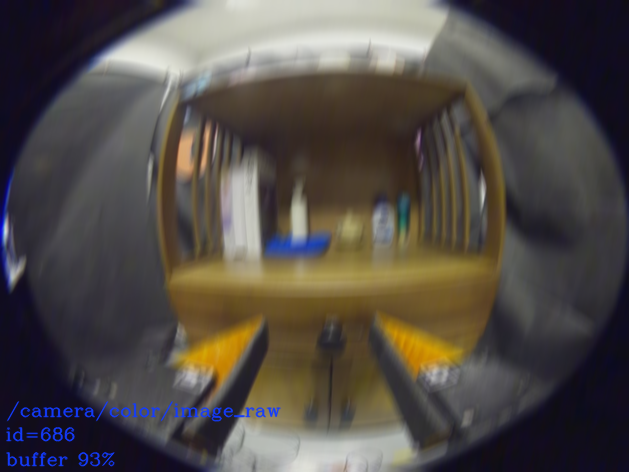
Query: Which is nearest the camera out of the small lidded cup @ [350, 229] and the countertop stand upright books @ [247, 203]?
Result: The countertop stand upright books.
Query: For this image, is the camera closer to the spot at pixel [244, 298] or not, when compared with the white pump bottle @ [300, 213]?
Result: Yes.
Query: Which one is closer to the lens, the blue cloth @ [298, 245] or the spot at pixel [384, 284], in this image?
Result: The spot at pixel [384, 284].
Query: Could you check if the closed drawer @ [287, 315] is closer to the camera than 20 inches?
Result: Yes.
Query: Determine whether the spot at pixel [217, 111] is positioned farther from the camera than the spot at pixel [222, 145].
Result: No.
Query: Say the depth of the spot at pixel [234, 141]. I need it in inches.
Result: 20.5 inches.
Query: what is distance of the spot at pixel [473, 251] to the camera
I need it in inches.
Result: 11.9 inches.
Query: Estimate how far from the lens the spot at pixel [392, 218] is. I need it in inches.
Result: 21.5 inches.
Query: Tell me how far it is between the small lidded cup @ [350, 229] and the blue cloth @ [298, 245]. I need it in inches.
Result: 5.5 inches.
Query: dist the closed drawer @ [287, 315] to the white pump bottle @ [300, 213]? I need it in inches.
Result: 13.9 inches.
